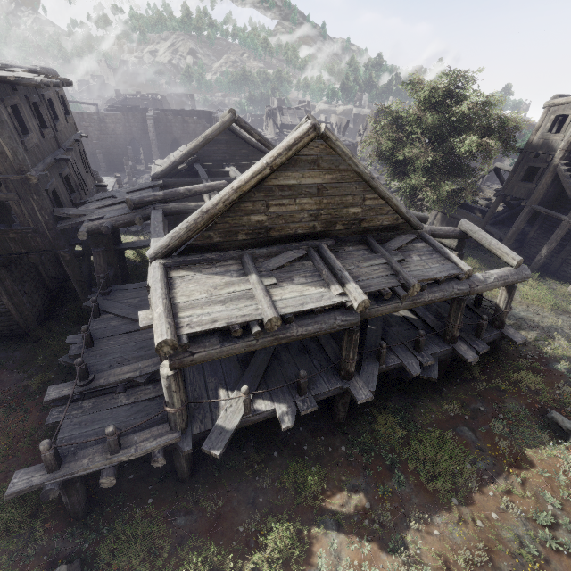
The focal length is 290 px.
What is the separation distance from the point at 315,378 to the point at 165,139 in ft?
139

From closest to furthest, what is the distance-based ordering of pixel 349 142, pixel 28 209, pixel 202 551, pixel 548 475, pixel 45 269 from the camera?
pixel 202 551 < pixel 548 475 < pixel 28 209 < pixel 45 269 < pixel 349 142

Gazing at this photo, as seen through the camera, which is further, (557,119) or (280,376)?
(557,119)

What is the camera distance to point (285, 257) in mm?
7746

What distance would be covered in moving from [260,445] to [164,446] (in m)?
3.10

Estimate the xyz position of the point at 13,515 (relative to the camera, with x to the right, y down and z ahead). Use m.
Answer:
(-5.90, 4.99, 6.20)

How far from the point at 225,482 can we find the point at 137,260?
14947 mm

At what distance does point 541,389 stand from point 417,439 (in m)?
4.92

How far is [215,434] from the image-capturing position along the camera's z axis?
21.8 ft

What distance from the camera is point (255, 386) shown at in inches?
304

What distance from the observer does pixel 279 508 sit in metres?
7.05

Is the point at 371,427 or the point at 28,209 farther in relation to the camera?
the point at 28,209

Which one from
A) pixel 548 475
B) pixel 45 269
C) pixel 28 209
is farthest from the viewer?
pixel 45 269

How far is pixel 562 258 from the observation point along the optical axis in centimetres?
1878

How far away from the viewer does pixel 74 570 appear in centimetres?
575

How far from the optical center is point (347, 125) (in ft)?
247

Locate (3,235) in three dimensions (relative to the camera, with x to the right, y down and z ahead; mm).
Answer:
(-9867, -1730, 9977)

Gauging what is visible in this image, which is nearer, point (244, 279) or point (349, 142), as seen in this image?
point (244, 279)

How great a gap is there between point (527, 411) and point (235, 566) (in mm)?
9281

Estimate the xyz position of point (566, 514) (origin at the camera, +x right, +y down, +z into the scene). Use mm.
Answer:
(6489, 5276, 6582)

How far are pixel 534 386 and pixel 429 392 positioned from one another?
3558mm

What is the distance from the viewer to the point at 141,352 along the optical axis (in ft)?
28.2

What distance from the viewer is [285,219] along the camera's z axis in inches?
312
